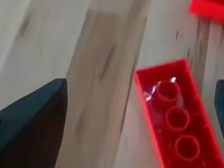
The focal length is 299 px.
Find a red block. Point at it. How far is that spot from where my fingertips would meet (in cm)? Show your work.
Where the fingertips would meet: pixel (146, 95), depth ≈ 11.0 cm
Red block: pixel (179, 132), depth ≈ 15.9 cm
Ahead = object depth − fingertip depth = 15.9 − 11.0 = 4.9 cm
Right of the fingertips ≈ 2.2 cm
Down from the fingertips ≈ 2.9 cm
Straight-line distance = √(ahead² + right² + down²) = √(4.9² + 2.2² + 2.9²) = 6.1 cm
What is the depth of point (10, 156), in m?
0.063
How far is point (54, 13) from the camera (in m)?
0.214
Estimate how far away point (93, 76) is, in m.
0.193
